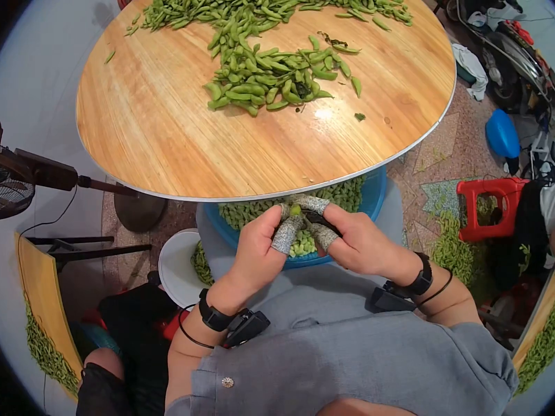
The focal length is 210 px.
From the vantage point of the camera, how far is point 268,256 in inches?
9.56

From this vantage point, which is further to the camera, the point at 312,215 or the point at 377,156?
the point at 377,156

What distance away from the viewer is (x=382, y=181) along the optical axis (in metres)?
0.435

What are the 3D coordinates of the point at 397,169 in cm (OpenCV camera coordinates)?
(66.8, -21.5, 104.3)

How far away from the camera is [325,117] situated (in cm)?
29.8

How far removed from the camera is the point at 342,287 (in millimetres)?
331

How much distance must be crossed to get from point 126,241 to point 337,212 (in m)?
1.353

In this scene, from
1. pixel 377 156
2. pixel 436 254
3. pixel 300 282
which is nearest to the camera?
pixel 377 156

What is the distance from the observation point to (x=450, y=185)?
1.021m

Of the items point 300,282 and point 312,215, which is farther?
point 300,282

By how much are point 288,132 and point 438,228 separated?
1192mm

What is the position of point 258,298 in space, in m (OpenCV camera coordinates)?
(-0.038, 0.173, 0.379)

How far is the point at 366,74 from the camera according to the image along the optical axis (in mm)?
300

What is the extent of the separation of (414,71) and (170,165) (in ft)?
1.624

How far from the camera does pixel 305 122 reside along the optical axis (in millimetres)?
299

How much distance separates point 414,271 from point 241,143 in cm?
29.8

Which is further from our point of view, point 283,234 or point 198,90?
point 198,90

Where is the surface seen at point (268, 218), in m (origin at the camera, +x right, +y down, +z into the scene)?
(-0.011, 0.013, 0.252)

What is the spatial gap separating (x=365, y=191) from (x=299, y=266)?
24.4 centimetres

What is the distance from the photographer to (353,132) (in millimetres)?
295

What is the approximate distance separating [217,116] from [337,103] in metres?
0.191

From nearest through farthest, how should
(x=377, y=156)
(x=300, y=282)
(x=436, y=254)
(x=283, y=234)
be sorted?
(x=283, y=234) < (x=377, y=156) < (x=300, y=282) < (x=436, y=254)

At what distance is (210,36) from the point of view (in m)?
0.317
